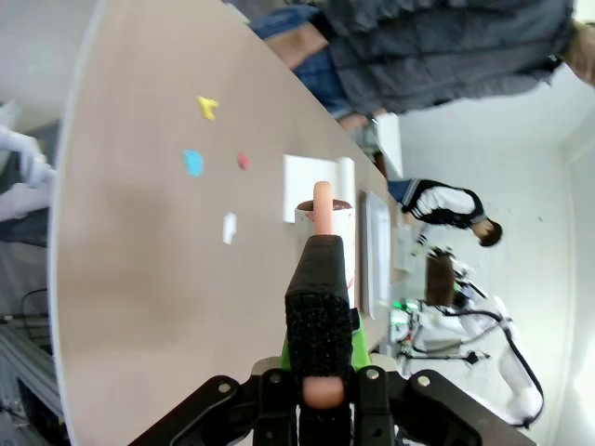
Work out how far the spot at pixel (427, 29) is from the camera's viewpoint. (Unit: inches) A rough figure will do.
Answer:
Somewhere near 23 in.
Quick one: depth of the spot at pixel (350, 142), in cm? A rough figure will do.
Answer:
About 87 cm from the camera.
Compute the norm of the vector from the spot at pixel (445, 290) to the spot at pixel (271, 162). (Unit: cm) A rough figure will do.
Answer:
About 80 cm apart.
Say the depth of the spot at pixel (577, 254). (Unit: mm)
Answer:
Roughly 2845 mm.
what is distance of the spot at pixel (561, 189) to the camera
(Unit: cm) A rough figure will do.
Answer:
About 316 cm.
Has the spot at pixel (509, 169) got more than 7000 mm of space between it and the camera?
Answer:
nope
